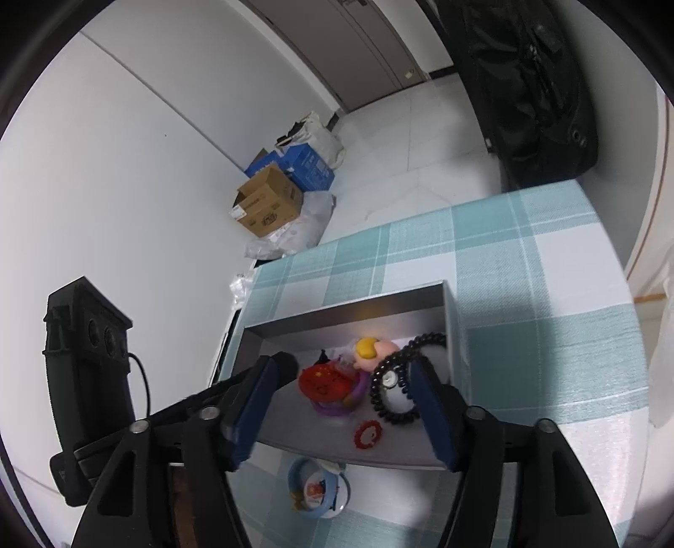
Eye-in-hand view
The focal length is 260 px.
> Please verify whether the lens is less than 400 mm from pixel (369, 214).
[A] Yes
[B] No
[B]
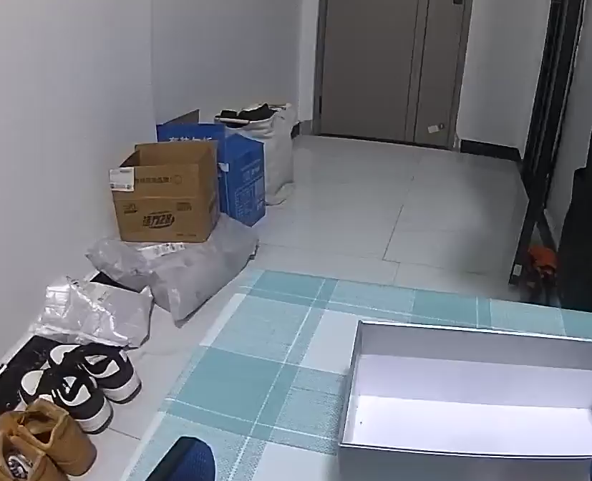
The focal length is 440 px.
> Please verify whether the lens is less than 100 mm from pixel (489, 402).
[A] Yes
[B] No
[B]
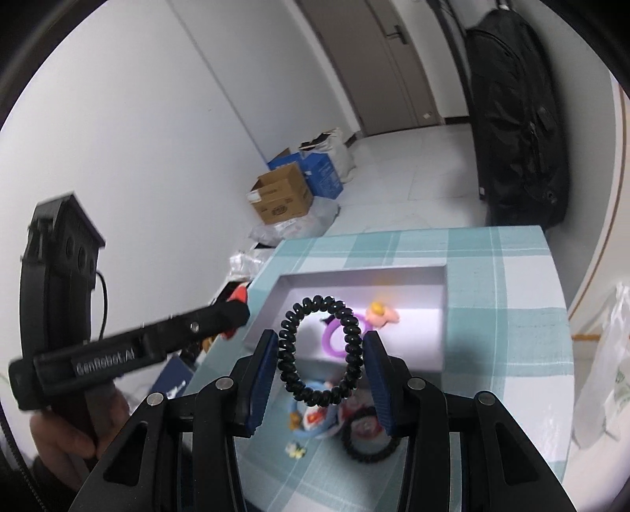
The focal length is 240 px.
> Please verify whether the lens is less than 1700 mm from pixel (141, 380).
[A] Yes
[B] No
[A]
